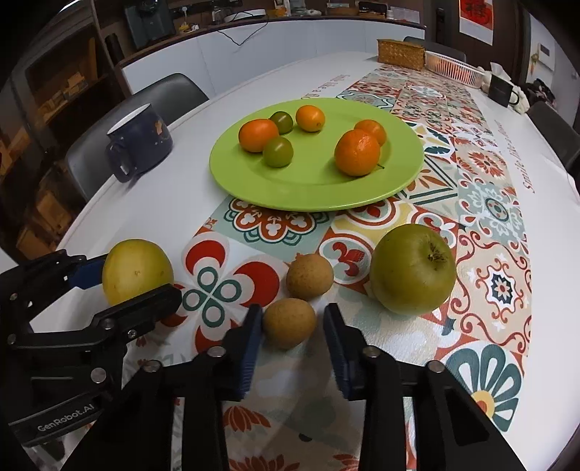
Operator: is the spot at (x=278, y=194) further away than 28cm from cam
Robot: Nope.
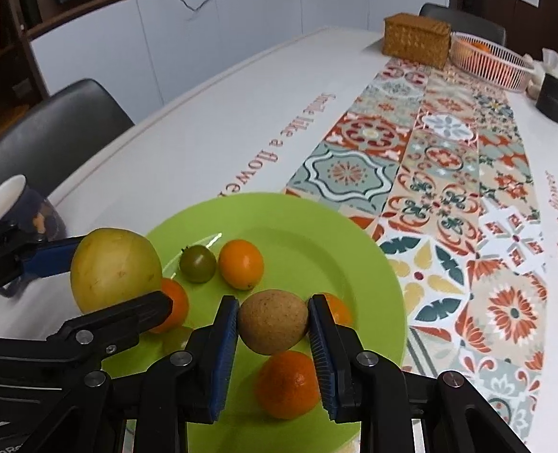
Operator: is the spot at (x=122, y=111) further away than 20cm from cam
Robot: Yep.
